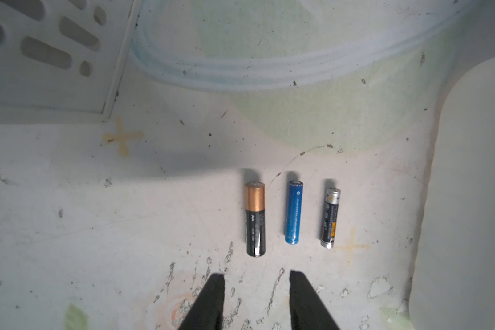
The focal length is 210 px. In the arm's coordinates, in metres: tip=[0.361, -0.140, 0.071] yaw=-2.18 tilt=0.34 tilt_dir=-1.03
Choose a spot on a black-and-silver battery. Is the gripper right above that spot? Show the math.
Black-and-silver battery: at (334, 193)
Going straight down, the gripper lands at: (247, 222)
Offset right in the picture ≈ 0.062 m
Offset up in the picture ≈ 0.015 m
Picture right, in the arm's axes = (cos(yaw), sin(yaw)) = (cos(-2.18), sin(-2.18)) = (-0.572, -0.820)
Picture up, in the arm's axes = (-sin(yaw), cos(yaw)) = (0.820, -0.572)
Move = offset right × picture right + offset up × picture up = 0.062 × (-0.572, -0.820) + 0.015 × (0.820, -0.572) = (-0.023, -0.059) m
Target = tip + move = (0.361, -0.140) + (-0.023, -0.059) = (0.338, -0.199) m
Distance to move = √((-0.023)² + (-0.059)²) = 0.063 m
Lined up (within 0.02 m)? 0.063 ≥ 0.02, so no
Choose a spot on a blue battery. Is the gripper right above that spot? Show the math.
Blue battery: at (294, 185)
Going straight down, the gripper lands at: (247, 222)
Offset right in the picture ≈ 0.033 m
Offset up in the picture ≈ 0.022 m
Picture right, in the arm's axes = (cos(yaw), sin(yaw)) = (cos(-2.18), sin(-2.18)) = (-0.572, -0.820)
Picture up, in the arm's axes = (-sin(yaw), cos(yaw)) = (0.820, -0.572)
Move = offset right × picture right + offset up × picture up = 0.033 × (-0.572, -0.820) + 0.022 × (0.820, -0.572) = (-0.001, -0.040) m
Target = tip + move = (0.361, -0.140) + (-0.001, -0.040) = (0.360, -0.180) m
Distance to move = √((-0.001)² + (-0.040)²) = 0.040 m
Lined up (within 0.02 m)? 0.040 ≥ 0.02, so no
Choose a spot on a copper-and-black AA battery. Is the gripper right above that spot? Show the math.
Copper-and-black AA battery: at (253, 188)
Going straight down, the gripper lands at: (247, 222)
Offset right in the picture ≈ 0.004 m
Offset up in the picture ≈ 0.022 m
Picture right, in the arm's axes = (cos(yaw), sin(yaw)) = (cos(-2.18), sin(-2.18)) = (-0.572, -0.820)
Picture up, in the arm's axes = (-sin(yaw), cos(yaw)) = (0.820, -0.572)
Move = offset right × picture right + offset up × picture up = 0.004 × (-0.572, -0.820) + 0.022 × (0.820, -0.572) = (0.016, -0.016) m
Target = tip + move = (0.361, -0.140) + (0.016, -0.016) = (0.377, -0.156) m
Distance to move = √(0.016² + (-0.016)²) = 0.023 m
Lined up (within 0.02 m)? 0.023 ≥ 0.02, so no
